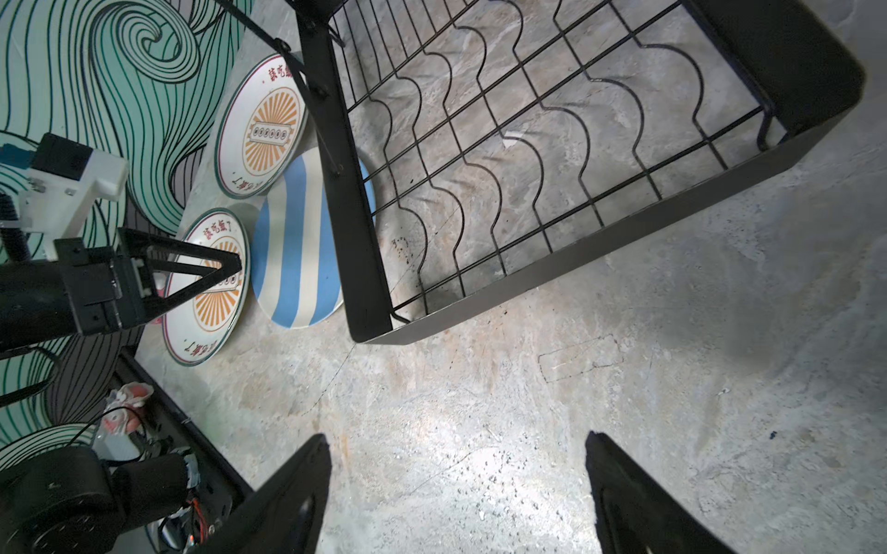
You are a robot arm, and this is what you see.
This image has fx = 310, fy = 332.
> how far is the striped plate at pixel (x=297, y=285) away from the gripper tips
321 millimeters
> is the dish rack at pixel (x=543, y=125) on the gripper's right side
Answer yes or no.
yes
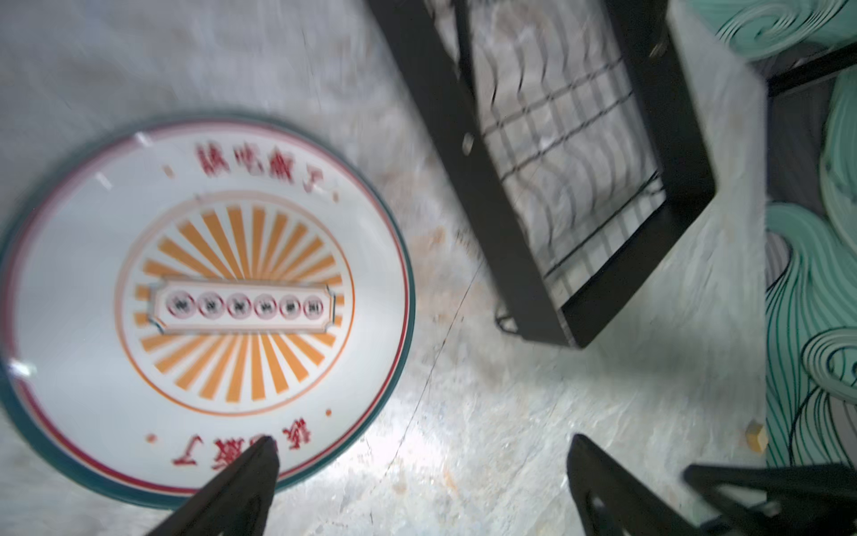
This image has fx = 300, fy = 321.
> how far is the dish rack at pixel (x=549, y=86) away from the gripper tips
313 millimeters
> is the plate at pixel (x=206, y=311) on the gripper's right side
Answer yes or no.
no
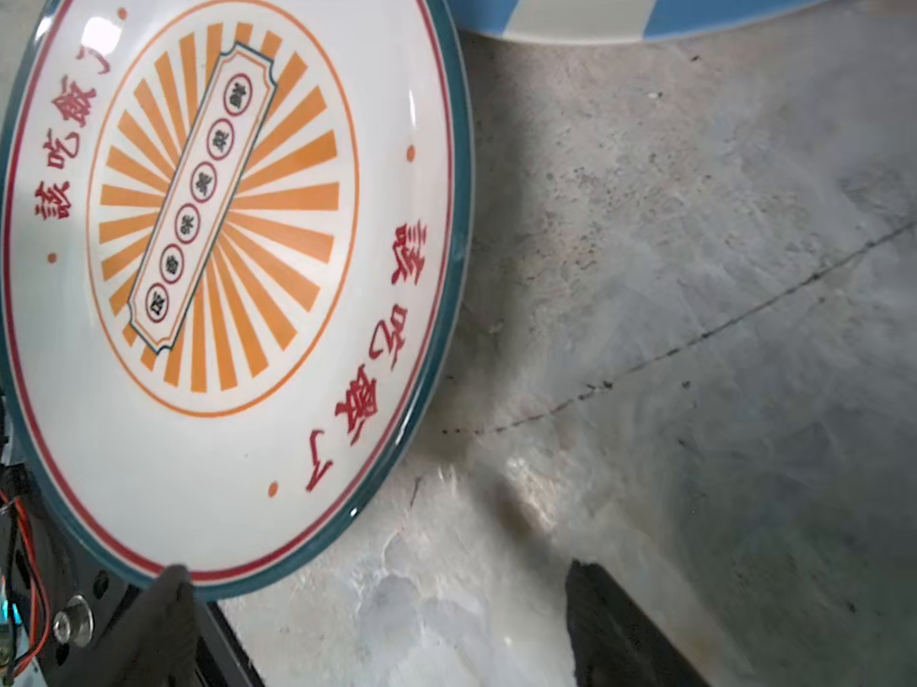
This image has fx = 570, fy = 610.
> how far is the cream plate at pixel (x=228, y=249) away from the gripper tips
108 millimeters
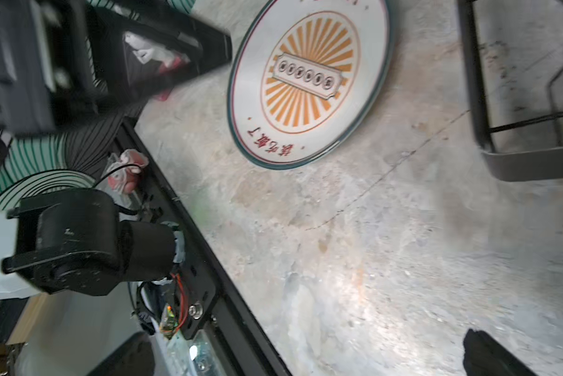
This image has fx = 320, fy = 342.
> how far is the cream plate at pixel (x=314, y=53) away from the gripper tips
281 millimeters
